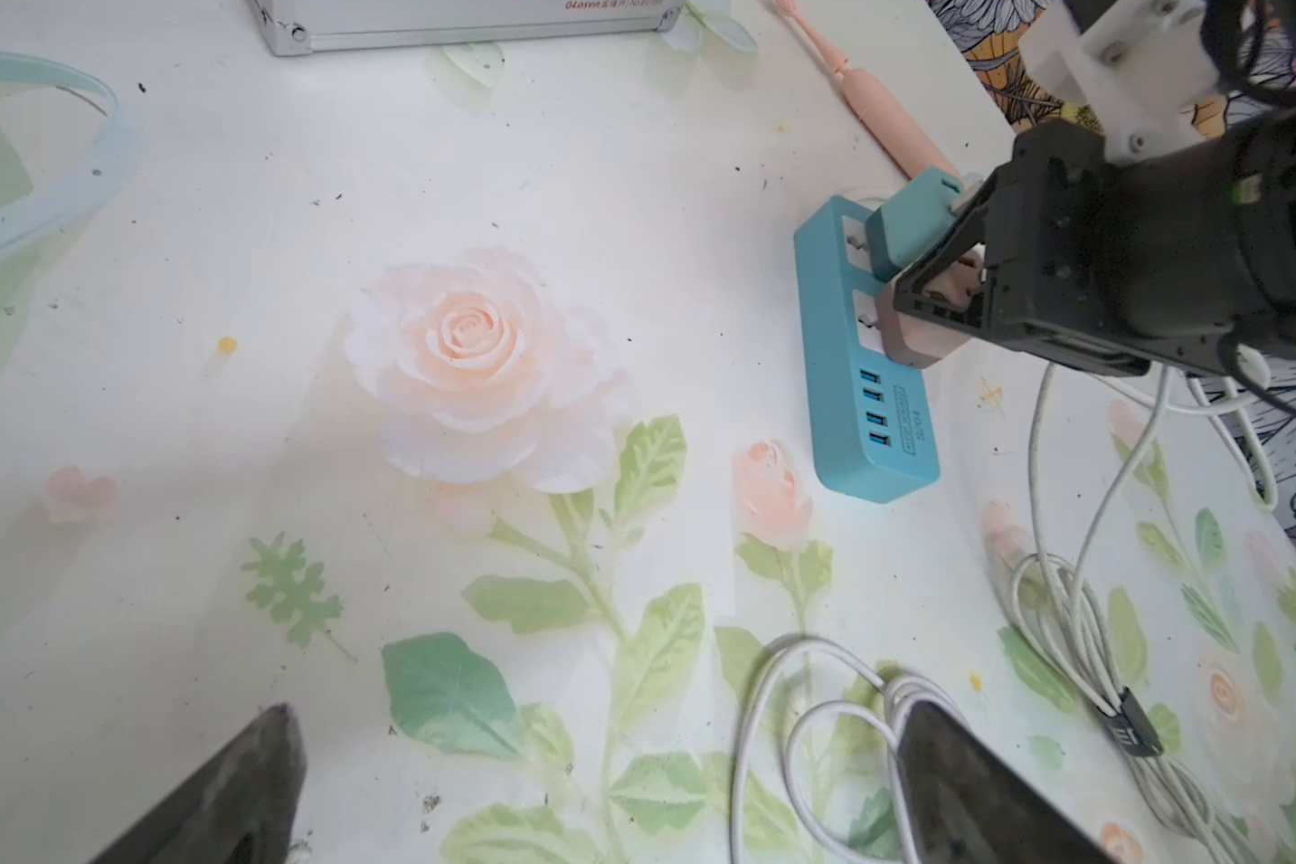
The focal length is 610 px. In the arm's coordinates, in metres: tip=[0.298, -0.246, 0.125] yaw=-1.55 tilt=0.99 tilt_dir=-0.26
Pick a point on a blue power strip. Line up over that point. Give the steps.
Blue power strip: pixel (872, 432)
Where the gripper would land: (463, 732)
Gap right in the picture ≈ 0.174 m
Gap up in the picture ≈ 0.116 m
Picture right, in the arm's axes = (cos(yaw), sin(yaw)) = (cos(-1.55), sin(-1.55)) = (0.021, -1.000)
Picture up, in the arm's axes = (-sin(yaw), cos(yaw)) = (1.000, 0.021)
Move = gap right * picture right + gap up * picture up = 0.174 * (0.021, -1.000) + 0.116 * (1.000, 0.021) = (0.120, -0.172) m
Target = tip + move = (0.298, -0.246) + (0.120, -0.172) = (0.418, -0.418) m
Length of the move = sqrt(0.120^2 + (-0.172)^2) = 0.210 m
Lined up already (within 0.02 m)? 0.210 >= 0.02, so no
